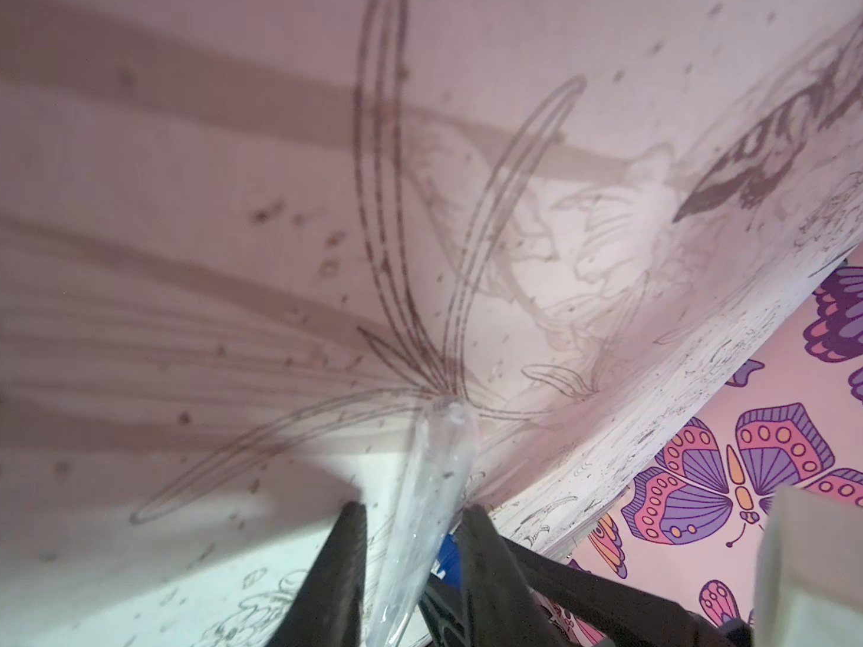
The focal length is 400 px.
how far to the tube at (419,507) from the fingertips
roughly 15 millimetres
